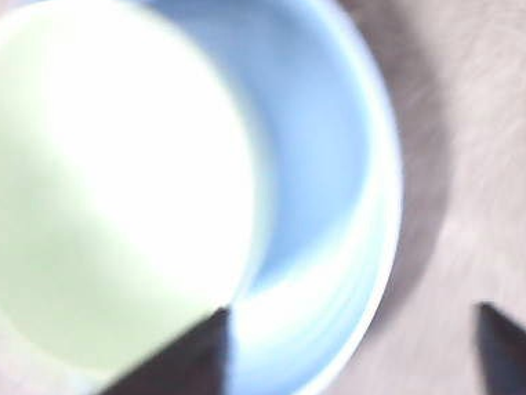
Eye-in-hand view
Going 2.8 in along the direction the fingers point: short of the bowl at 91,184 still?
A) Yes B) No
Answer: A)
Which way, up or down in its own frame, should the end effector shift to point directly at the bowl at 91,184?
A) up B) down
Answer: B)
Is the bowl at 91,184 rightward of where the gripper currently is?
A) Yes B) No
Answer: B)
